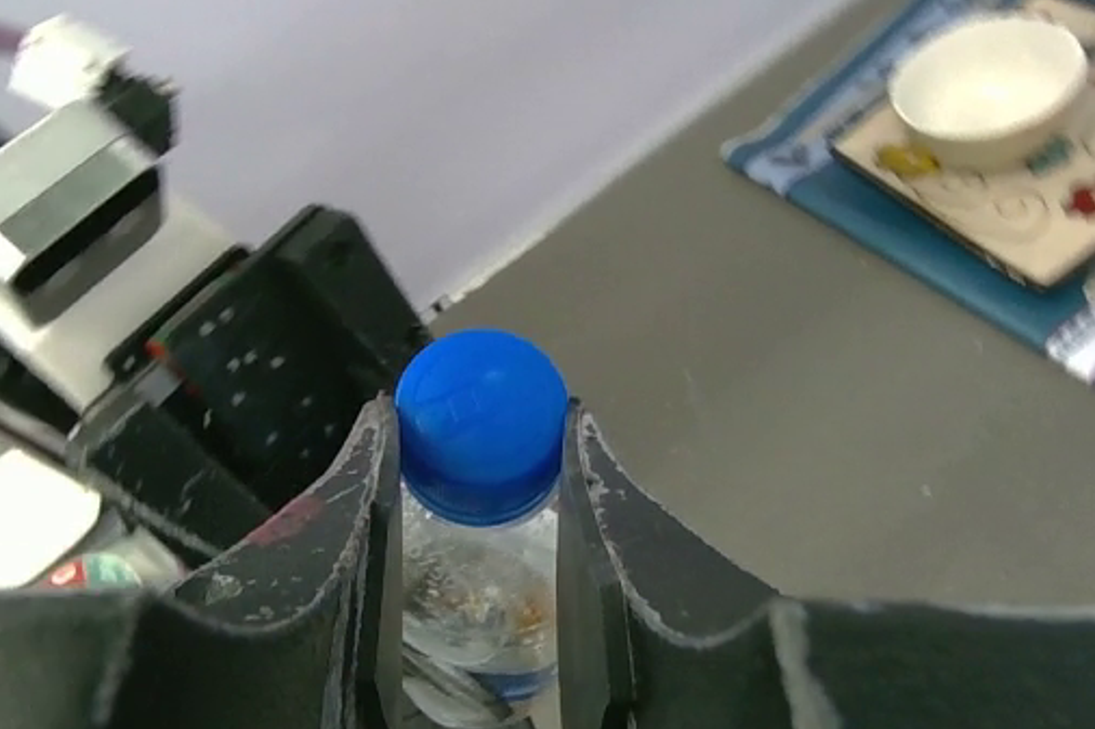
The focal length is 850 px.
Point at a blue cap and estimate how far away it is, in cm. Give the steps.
Location: (479, 399)
Edges: (482, 329), (482, 524)
Size in the image = 524 - 329 = 195 px
True size ~ 3.2 cm
Depth = focal length * true size / size in the image = 850 * 3.2 / 195 = 13.9 cm
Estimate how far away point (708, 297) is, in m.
0.669
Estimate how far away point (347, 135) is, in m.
0.749
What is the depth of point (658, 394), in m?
0.640
